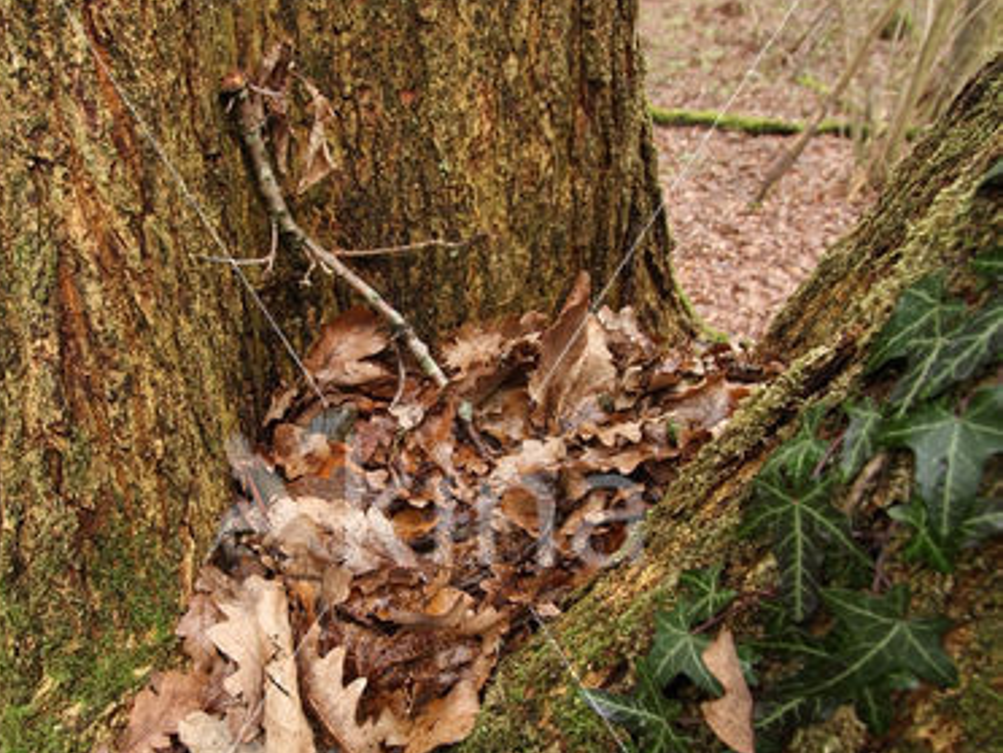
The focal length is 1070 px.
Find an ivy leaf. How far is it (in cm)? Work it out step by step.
Location: (861, 662)
Edges: (758, 721), (945, 619)
Span in the image = √((945 − 758)² + (721 − 619)²) = 213 px
True span ≈ 7.4 cm
Distance from the camera = focal length × true span / span in the image = 1070 × 7.4 / 213 = 37.2 cm
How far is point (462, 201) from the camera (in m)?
0.692
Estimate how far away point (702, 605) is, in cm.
43.1
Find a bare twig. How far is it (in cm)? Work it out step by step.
Location: (306, 241)
Edges: (233, 93), (443, 389)
Span in the image = √((443 − 233)² + (389 − 93)²) = 363 px
True span ≈ 20.8 cm
Distance from the camera = focal length × true span / span in the image = 1070 × 20.8 / 363 = 61.3 cm
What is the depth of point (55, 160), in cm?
51.4
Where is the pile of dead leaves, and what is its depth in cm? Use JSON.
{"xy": [411, 560], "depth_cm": 61.2}
